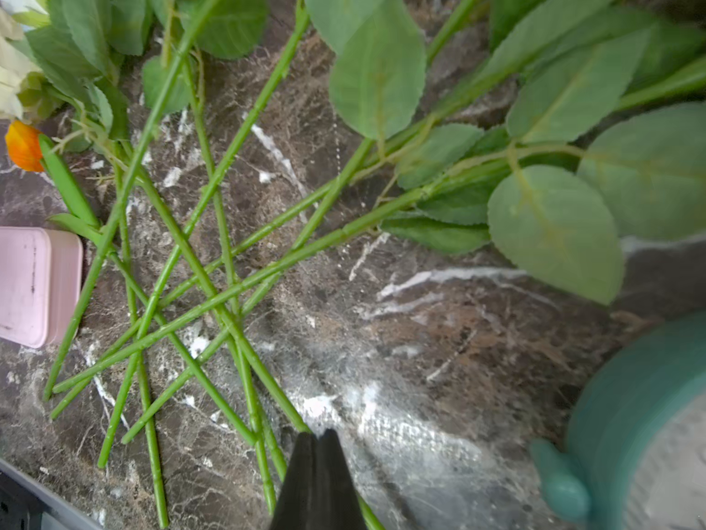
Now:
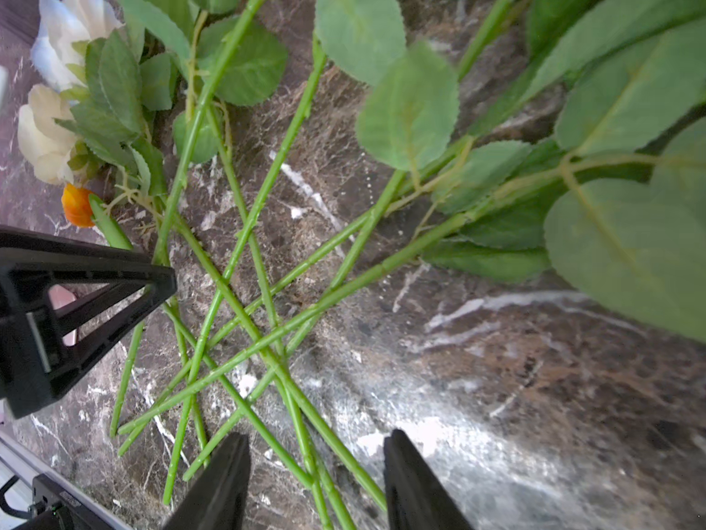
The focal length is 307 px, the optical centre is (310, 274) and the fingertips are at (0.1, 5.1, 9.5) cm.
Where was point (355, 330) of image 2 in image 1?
[311, 296]
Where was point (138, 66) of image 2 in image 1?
[109, 1]
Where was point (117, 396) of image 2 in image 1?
[55, 358]
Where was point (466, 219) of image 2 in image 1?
[423, 193]
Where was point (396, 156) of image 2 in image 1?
[365, 122]
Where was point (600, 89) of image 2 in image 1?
[545, 87]
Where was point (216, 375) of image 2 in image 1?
[166, 331]
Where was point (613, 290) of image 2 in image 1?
[537, 262]
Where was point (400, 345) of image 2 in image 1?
[353, 312]
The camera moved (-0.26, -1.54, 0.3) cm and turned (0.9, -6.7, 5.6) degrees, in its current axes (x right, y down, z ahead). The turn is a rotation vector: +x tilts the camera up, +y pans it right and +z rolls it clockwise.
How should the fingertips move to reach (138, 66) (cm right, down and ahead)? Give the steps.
Same point in image 1: (109, 1)
Lens distortion: small, but non-square pixels can throw off triangulation
Depth ≈ 22.2 cm
Right of the camera ≈ -12.5 cm
Down from the camera ≈ -14.1 cm
From the fingertips = (right, down, depth) − fingertips = (-12.5, -14.1, 22.2) − (0.1, 5.1, 9.5) = (-12.6, -19.2, 12.7) cm
Is that point where the fingertips would close? no
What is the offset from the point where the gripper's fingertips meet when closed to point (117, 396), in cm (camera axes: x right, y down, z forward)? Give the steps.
Same point in image 1: (55, 358)
Lens distortion: small, but non-square pixels can throw off triangulation
Depth ≈ 28.4 cm
Right of the camera ≈ -17.9 cm
Down from the camera ≈ 10.6 cm
From the fingertips = (right, down, depth) − fingertips = (-17.9, 10.6, 28.4) − (0.1, 5.1, 9.5) = (-18.0, 5.5, 18.9) cm
Is that point where the fingertips would close? no
